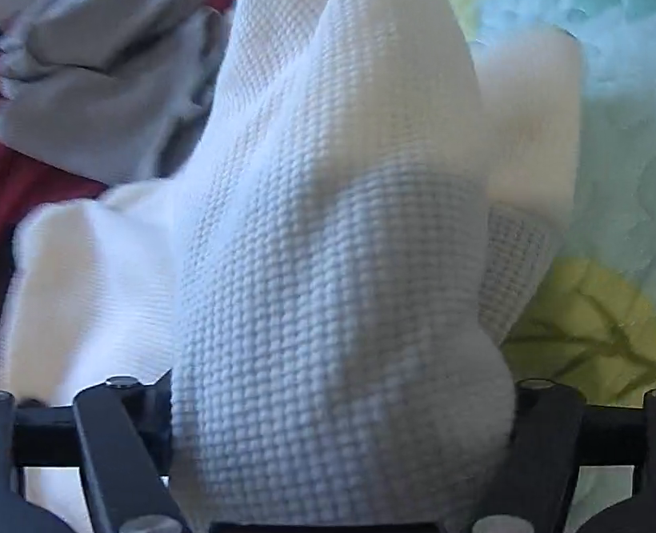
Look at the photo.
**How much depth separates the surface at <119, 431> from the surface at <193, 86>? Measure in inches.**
Around 11.4 in, I think.

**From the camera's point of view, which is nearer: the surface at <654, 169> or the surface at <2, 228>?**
The surface at <654, 169> is closer to the camera.

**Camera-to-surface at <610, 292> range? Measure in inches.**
The camera is 6.5 in from the surface at <610, 292>.

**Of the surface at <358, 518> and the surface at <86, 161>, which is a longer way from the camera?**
The surface at <86, 161> sits farther back.

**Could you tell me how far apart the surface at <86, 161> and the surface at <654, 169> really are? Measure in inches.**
approx 13.4 in

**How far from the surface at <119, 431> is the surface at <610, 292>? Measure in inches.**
About 5.7 in apart.

